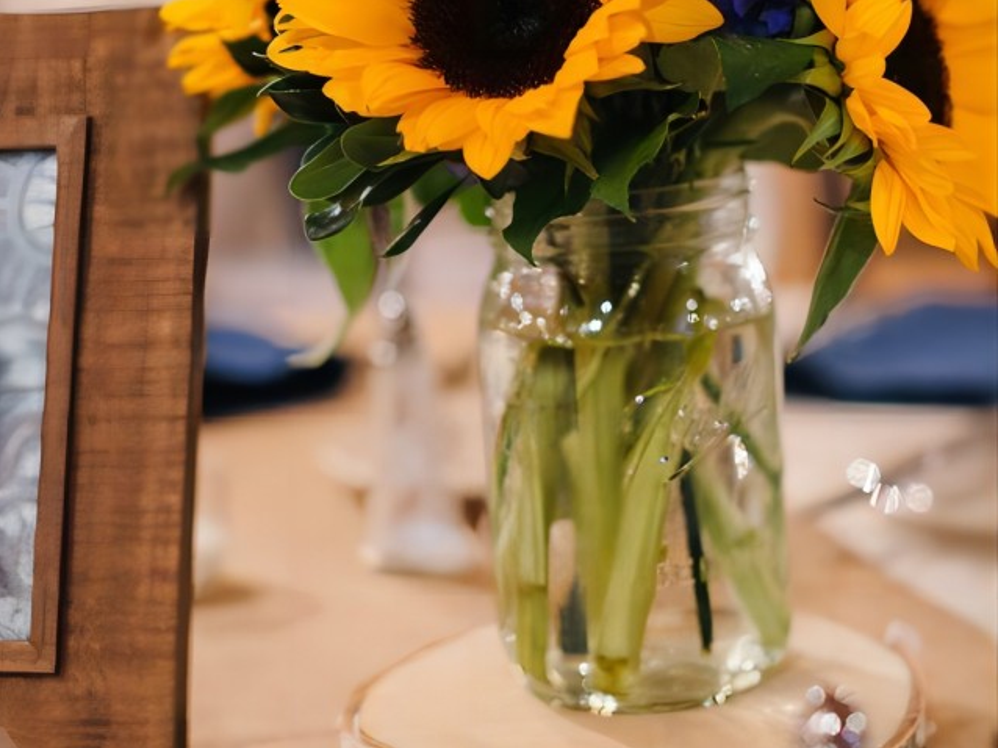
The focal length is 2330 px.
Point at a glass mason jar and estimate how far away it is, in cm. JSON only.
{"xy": [637, 453], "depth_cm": 73.3}
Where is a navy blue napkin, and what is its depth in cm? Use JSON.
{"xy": [260, 373], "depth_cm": 128.0}
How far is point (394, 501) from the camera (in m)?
0.985
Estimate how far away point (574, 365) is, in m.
0.743
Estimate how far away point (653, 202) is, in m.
0.742
